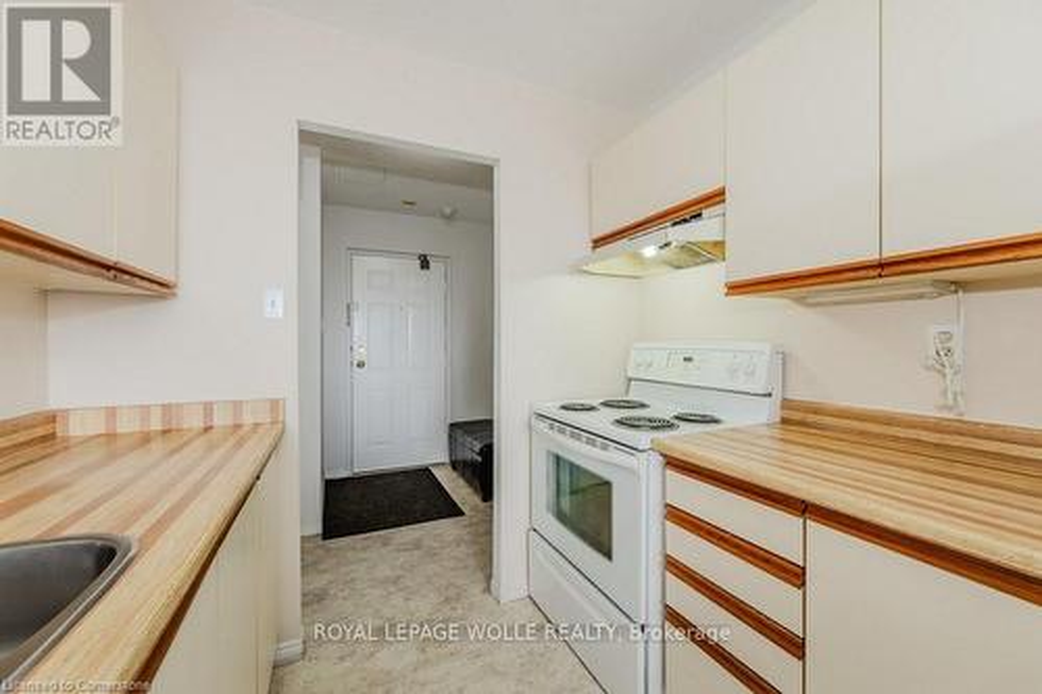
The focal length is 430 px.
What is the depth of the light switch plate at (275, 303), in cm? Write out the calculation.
Edge pixels: (274, 287), (274, 318)
Physical size ≈ 11.9 cm
Size in the image = 318 − 287 = 31 px
Distance from the camera = focal length × physical size / size in the image = 430 × 11.9 / 31 = 165.1 cm
